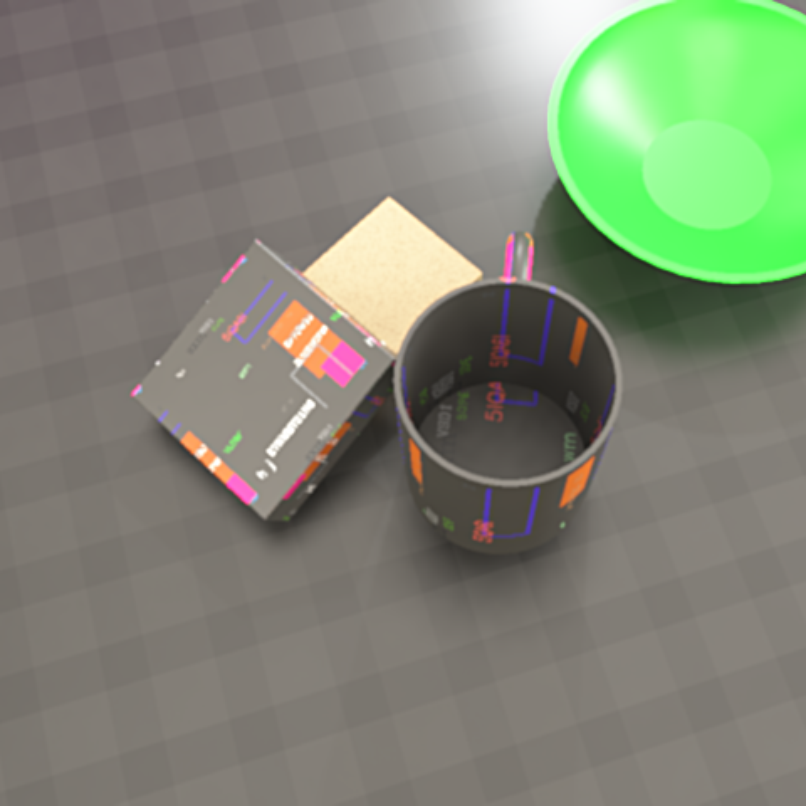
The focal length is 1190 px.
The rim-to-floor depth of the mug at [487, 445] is 8.7 cm.
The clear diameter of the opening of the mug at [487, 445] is 7.7 cm.
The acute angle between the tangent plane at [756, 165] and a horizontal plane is 0 deg.
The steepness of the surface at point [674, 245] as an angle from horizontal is 35 deg.
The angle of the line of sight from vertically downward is 23 deg.
